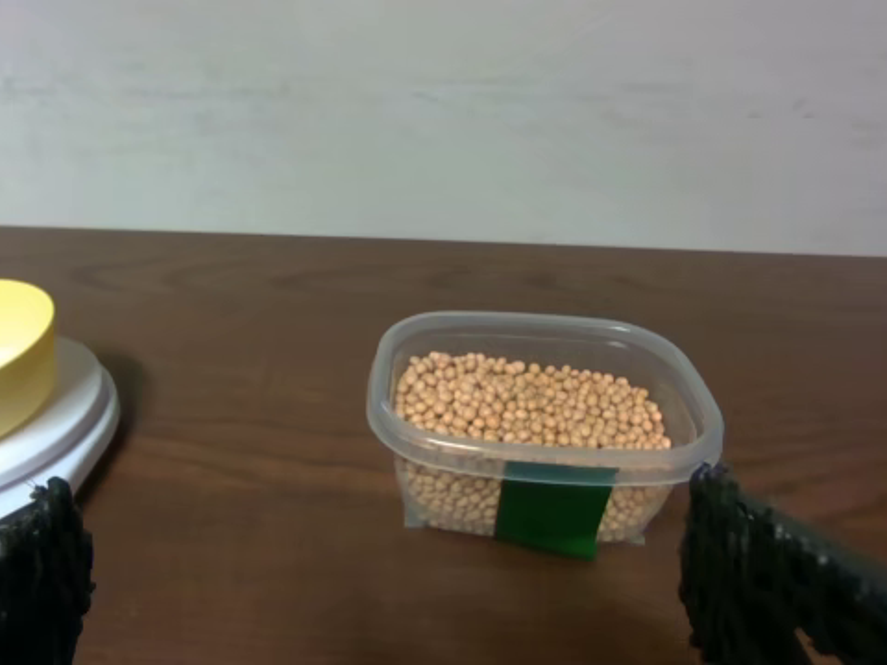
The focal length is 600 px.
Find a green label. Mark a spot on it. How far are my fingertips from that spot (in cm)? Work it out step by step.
Where the fingertips would meet: pixel (371, 549), depth: about 9.5 cm
Green label: pixel (549, 510), depth: about 27.0 cm
Ahead = object depth - fingertip depth = 27.0 - 9.5 = 17.5 cm
Right of the fingertips: about 8.0 cm
Down from the fingertips: about 4.7 cm
Straight-line distance = sqrt(ahead^2 + right^2 + down^2) = sqrt(17.5^2 + 8.0^2 + 4.7^2) = 19.8 cm
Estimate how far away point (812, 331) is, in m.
0.450
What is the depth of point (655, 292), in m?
0.509
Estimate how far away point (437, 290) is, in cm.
52.0
